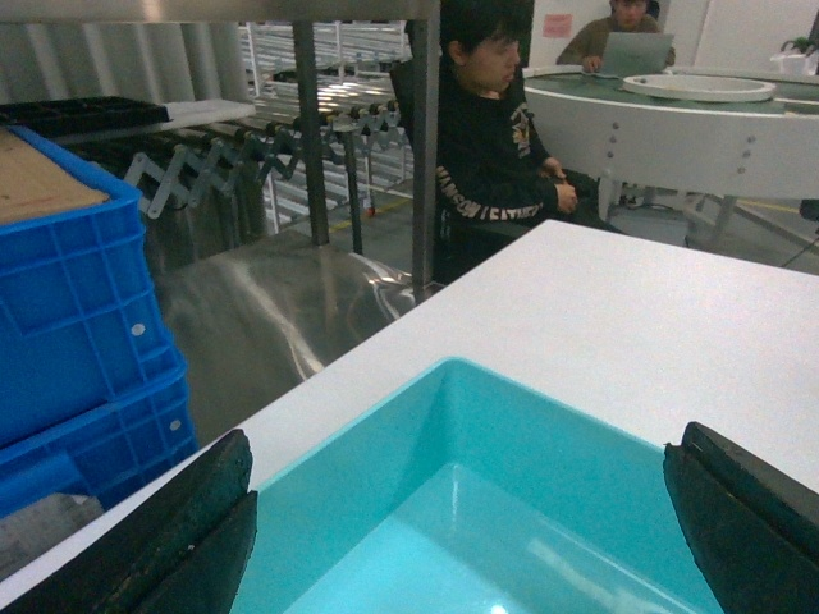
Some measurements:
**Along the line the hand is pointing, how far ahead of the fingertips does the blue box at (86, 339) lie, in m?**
Around 0.260 m.

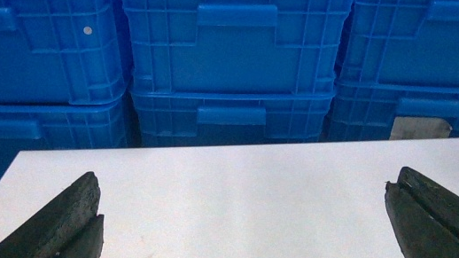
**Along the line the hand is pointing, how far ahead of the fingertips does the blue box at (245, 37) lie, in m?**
Around 0.384 m.

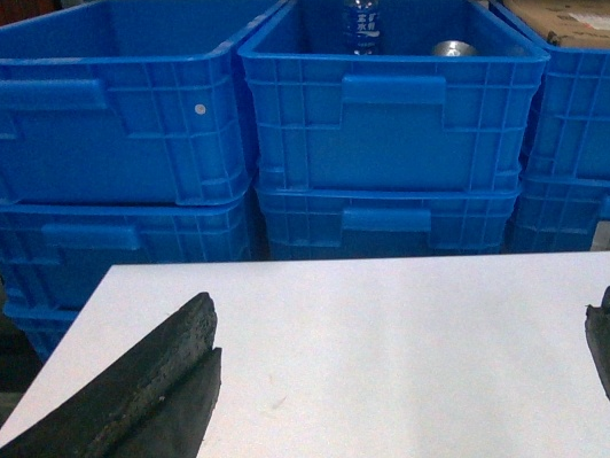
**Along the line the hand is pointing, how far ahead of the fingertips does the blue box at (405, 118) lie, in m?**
Around 0.384 m.

